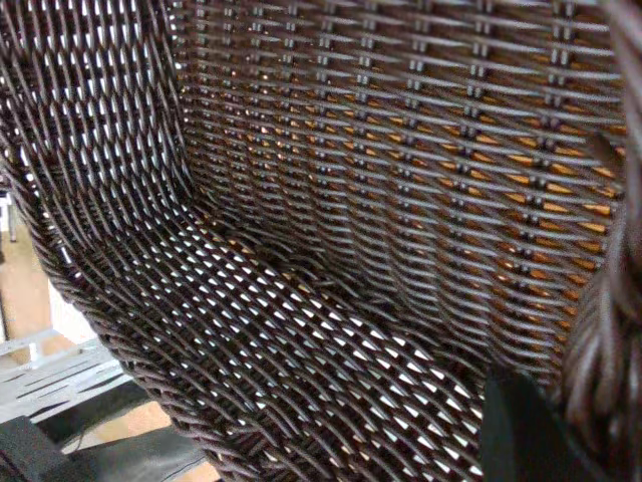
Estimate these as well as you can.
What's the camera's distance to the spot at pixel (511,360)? approximately 9.5 in
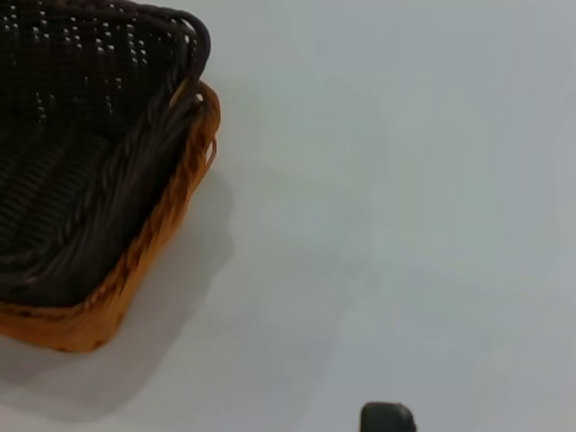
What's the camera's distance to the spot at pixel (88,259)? approximately 17.6 in
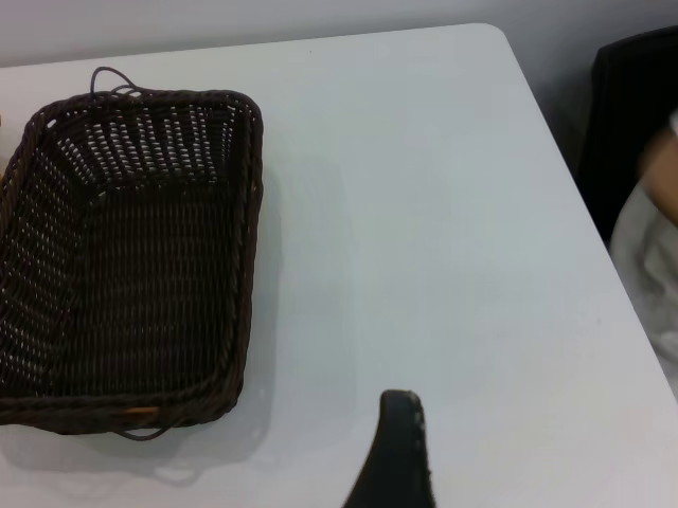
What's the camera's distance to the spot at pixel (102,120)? approximately 22.8 in
